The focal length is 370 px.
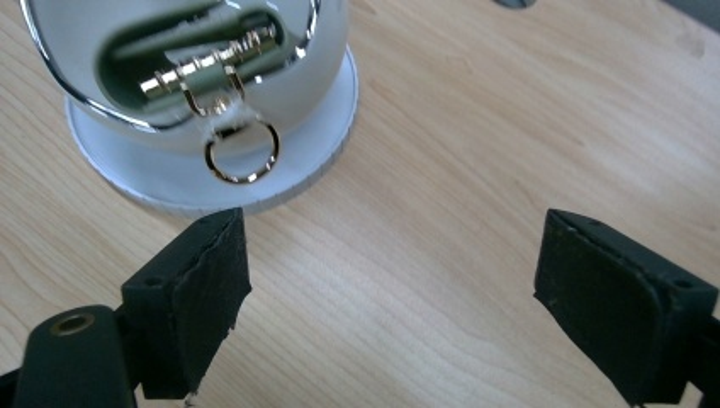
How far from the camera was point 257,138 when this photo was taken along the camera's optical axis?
0.172 meters

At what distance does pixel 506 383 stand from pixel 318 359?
9.9cm

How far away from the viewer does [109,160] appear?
0.196 m

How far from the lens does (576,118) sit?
0.260 metres

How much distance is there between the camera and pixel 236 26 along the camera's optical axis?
140 millimetres

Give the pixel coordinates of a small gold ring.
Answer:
[241, 153]

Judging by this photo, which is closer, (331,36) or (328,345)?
(331,36)

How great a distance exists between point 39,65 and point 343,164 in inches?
7.79

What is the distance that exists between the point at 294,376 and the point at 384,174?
122mm

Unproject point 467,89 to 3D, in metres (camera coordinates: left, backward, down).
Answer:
(-0.076, -0.258, -0.080)

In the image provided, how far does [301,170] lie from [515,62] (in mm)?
183

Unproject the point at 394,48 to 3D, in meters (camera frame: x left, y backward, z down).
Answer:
(-0.025, -0.263, -0.111)

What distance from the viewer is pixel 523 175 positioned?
238 mm

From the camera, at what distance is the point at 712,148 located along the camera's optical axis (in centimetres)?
26.3

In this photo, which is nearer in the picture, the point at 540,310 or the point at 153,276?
the point at 153,276

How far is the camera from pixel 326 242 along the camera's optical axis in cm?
20.8

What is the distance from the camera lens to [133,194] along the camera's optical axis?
19.1 cm

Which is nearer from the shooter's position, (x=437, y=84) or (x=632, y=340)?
(x=632, y=340)
